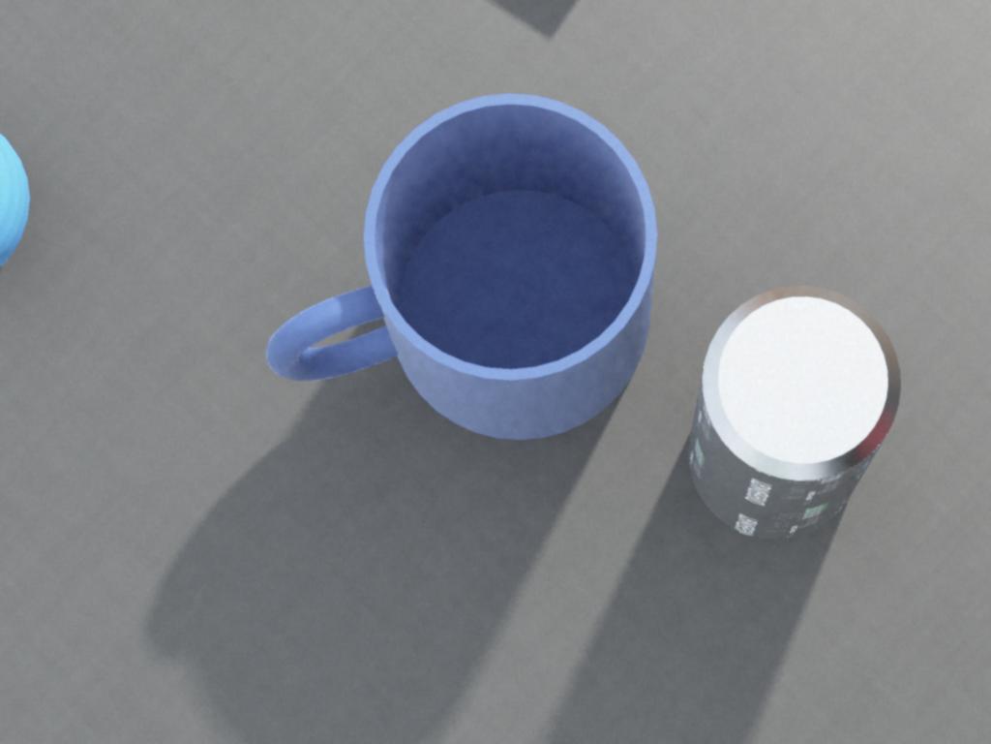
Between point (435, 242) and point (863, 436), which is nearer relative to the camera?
point (863, 436)

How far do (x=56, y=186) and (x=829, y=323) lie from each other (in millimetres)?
279

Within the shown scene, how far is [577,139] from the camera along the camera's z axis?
0.856 m

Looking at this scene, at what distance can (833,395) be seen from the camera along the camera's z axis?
79.0 centimetres

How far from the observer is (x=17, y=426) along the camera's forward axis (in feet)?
3.060

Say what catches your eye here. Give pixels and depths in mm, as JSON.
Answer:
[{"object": "can", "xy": [791, 410], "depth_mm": 790}]

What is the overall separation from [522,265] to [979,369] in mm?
146

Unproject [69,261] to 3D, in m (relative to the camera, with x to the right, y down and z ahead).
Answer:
(-0.135, -0.035, 0.942)

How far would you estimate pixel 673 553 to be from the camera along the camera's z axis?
0.919 m

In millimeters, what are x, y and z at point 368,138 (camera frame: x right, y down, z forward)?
(-41, -74, 946)

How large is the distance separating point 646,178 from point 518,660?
15.7cm

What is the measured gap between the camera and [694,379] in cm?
92.8

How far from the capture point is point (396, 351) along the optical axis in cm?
90.4

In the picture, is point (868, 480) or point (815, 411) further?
point (868, 480)

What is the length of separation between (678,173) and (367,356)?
0.119 meters

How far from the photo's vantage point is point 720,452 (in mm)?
811

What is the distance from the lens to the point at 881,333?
79.5 centimetres
